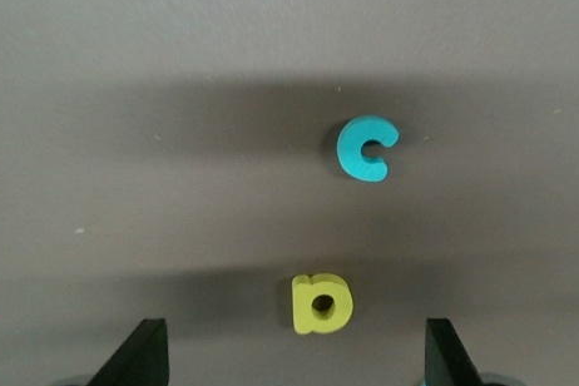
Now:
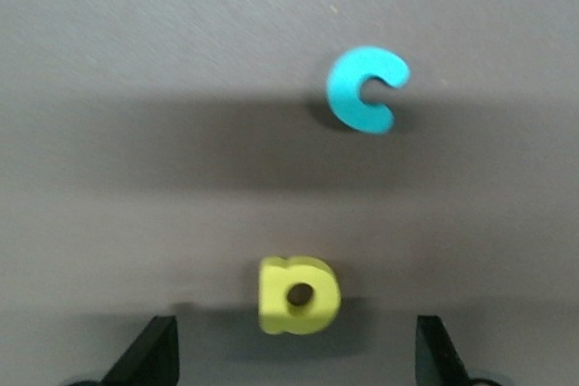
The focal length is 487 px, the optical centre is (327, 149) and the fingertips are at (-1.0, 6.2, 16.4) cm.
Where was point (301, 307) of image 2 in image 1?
[324, 311]
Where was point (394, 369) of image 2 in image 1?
[399, 346]
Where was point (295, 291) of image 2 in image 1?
[318, 300]
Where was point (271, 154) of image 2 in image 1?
[295, 199]
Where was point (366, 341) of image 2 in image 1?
[375, 324]
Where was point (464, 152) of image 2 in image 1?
[444, 190]
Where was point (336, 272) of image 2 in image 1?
[349, 284]
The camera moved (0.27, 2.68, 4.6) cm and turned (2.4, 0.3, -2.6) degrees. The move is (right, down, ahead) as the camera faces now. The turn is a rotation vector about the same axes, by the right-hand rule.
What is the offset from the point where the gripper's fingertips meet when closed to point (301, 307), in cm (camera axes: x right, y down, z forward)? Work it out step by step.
In image 1: (324, 311)
Lens distortion: small
With the camera's turn undone = (324, 311) rotated by (-2.4, -0.3, 2.6) degrees = (313, 334)
Disparity in y = 334 − 307 = 27 px
Pixels from centre = 334 − 149 = 185 px
Depth = (focal length × move down − pixels from centre × move ahead) / disparity = (487 × 2.68 − 185 × 4.6) / 27 = (1305.16 − 851) / 27 = 454.16 / 27 = 16.8 cm
Right of the camera = (x − centre x) × depth / focal length = (301 − 327) × 16.8 / 487 = -0.9 cm
Down from the camera = (y − centre y) × depth / focal length = (307 − 149) × 16.8 / 487 = 5.5 cm
From the fingertips = (right, down, depth) − fingertips = (-0.9, 5.5, 16.8) − (-1.0, 6.2, 16.4) = (0.1, -0.7, 0.4) cm
Would the fingertips close on that exact spot? maybe
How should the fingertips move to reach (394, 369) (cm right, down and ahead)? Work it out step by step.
In image 1: (399, 346)
Lens distortion: small
With the camera's turn undone = (399, 346) rotated by (-2.4, -0.3, 2.6) degrees = (388, 373)
Disparity in x = 388 − 394 = -6 px, too small to triangulate
Estimated depth ≈ 17.1 cm
Right of the camera = (x − centre x) × depth / focal length = (394 − 327) × 17.1 / 487 = 2.4 cm
Down from the camera = (y − centre y) × depth / focal length = (369 − 149) × 17.1 / 487 = 7.7 cm
From the fingertips = (right, down, depth) − fingertips = (2.4, 7.7, 17.1) − (-1.0, 6.2, 16.4) = (3.4, 1.5, 0.7) cm
Would the fingertips close on that exact spot? maybe
